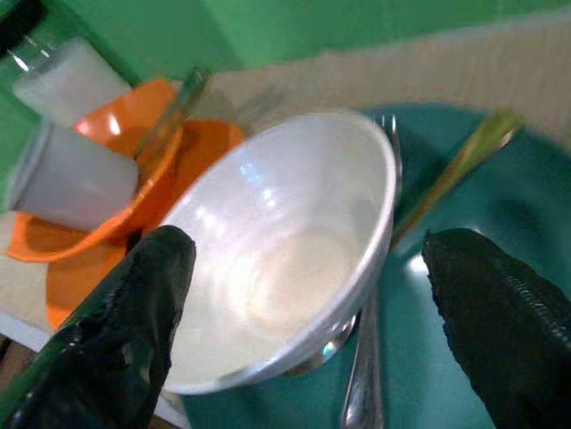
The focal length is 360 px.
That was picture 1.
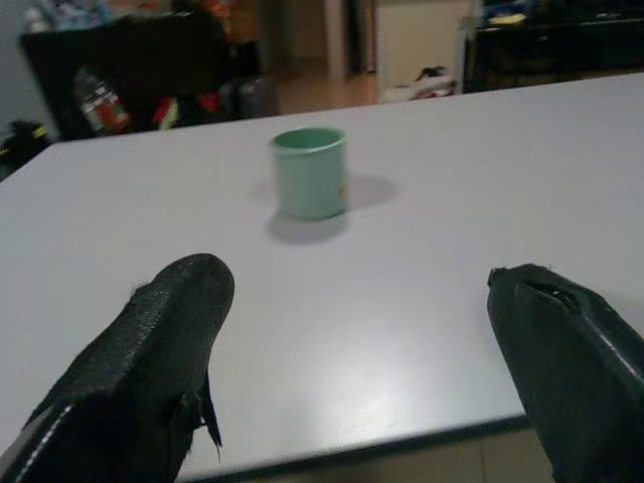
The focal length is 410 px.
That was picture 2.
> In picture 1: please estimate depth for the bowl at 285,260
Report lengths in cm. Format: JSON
{"value_cm": 21.3}
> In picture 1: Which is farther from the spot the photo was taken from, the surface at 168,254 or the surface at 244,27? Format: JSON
{"value": "surface at 244,27"}
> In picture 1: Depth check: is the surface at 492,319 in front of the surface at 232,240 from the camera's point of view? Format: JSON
{"value": true}
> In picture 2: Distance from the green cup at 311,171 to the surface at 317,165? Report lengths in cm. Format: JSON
{"value_cm": 0.8}
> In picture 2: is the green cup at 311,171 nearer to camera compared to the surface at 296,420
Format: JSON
{"value": false}
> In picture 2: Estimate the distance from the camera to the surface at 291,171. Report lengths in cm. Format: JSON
{"value_cm": 36.5}
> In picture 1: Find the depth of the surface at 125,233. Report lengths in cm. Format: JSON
{"value_cm": 28.3}
